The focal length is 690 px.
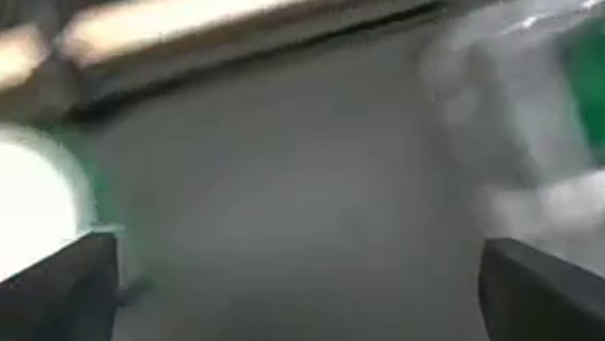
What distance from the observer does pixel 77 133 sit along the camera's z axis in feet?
1.04

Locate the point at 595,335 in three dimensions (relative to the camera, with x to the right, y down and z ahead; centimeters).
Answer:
(3.2, 1.8, 8.1)

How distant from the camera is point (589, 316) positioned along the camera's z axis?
0.268ft

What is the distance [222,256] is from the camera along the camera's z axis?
12.52 inches

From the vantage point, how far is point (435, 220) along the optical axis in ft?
1.09

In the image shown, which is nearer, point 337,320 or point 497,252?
point 497,252

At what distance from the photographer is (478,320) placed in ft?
1.08

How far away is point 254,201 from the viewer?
32.4cm

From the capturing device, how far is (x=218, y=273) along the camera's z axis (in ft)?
1.04

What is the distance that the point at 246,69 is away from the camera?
33.5cm

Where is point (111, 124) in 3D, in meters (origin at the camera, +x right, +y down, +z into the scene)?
(-0.091, -0.022, 0.320)

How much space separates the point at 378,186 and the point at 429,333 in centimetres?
7.1

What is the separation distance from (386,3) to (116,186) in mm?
157

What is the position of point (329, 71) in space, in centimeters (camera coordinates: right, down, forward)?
(1.2, -4.9, 34.0)

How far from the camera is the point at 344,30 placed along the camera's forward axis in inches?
13.36

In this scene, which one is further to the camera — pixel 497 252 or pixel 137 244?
pixel 137 244

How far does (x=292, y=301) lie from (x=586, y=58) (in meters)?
0.17

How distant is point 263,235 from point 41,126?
113 mm

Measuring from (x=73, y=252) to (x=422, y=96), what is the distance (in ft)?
0.88

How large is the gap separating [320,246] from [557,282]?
0.24 m
